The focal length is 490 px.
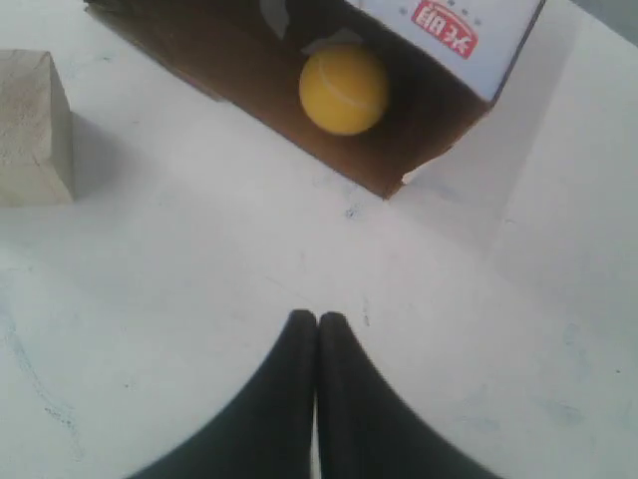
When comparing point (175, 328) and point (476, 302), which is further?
point (476, 302)

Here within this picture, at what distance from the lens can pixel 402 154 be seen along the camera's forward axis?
1.052 ft

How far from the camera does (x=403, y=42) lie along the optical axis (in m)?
0.217

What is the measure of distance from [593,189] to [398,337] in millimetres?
212

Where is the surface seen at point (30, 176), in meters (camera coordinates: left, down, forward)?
(0.135, -0.020, 0.233)

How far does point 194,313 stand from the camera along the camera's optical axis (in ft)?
0.919

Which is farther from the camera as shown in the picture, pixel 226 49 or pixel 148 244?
pixel 226 49

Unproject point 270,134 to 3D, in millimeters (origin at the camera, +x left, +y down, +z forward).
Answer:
(31, -56, 328)

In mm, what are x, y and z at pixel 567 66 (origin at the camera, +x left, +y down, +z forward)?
(-215, -131, 427)

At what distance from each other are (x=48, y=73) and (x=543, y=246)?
0.332 metres

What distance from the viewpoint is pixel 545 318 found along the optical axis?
13.57 inches

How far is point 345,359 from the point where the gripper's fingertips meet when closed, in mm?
29

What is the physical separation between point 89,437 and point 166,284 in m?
0.084

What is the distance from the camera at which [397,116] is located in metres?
0.355

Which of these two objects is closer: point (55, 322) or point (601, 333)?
point (55, 322)

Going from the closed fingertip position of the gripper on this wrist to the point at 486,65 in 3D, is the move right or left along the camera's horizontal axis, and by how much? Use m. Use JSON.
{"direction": "right", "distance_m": 0.076}

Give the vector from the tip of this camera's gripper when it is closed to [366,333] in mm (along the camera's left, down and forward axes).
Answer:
(-31, 39, 185)

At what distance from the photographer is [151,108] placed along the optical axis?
30.9cm

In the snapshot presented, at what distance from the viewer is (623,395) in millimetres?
343

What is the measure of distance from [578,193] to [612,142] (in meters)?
0.067

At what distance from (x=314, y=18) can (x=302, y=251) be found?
17.7 centimetres

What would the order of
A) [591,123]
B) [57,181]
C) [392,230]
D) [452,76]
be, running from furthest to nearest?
[591,123]
[392,230]
[57,181]
[452,76]

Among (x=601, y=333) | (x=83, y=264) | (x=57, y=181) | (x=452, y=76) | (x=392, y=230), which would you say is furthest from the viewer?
(x=601, y=333)

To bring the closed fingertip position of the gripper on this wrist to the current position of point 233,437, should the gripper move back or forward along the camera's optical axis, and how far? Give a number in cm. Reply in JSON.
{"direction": "back", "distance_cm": 5.3}

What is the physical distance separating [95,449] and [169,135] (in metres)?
0.178

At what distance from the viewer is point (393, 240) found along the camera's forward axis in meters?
0.330

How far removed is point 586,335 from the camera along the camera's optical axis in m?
0.350
